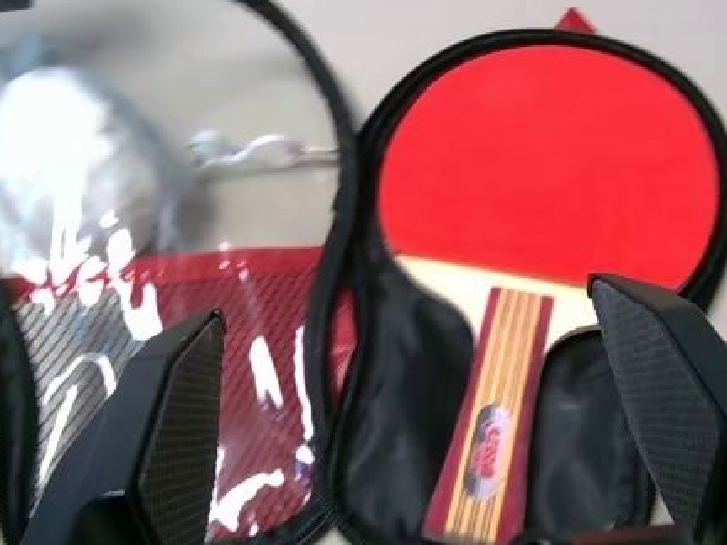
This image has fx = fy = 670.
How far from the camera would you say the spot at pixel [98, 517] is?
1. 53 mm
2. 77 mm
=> 2
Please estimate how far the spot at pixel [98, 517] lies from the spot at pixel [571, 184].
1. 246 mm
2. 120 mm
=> 1
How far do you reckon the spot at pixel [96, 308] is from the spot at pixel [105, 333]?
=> 12 mm
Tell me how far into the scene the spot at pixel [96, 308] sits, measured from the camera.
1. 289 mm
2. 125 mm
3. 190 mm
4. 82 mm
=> 1
